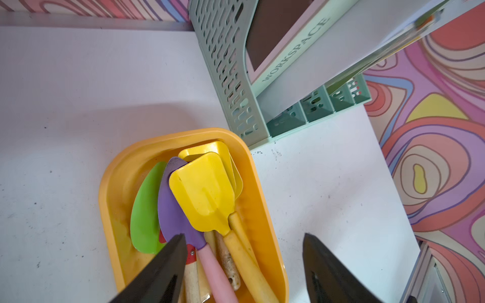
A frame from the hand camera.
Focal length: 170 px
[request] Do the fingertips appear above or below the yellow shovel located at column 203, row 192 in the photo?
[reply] below
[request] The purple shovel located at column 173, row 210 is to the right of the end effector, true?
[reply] no
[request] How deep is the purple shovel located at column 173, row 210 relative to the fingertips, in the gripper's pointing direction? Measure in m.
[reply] 0.081 m
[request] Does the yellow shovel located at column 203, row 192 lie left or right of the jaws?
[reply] left
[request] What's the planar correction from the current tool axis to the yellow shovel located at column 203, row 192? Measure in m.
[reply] left: 0.052 m, down: 0.060 m
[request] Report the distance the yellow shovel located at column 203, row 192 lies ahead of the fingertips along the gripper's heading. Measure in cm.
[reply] 11.2 cm
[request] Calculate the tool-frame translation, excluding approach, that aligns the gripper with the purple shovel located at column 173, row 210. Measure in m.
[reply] left: 0.080 m, down: 0.058 m
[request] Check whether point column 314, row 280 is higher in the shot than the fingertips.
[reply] no
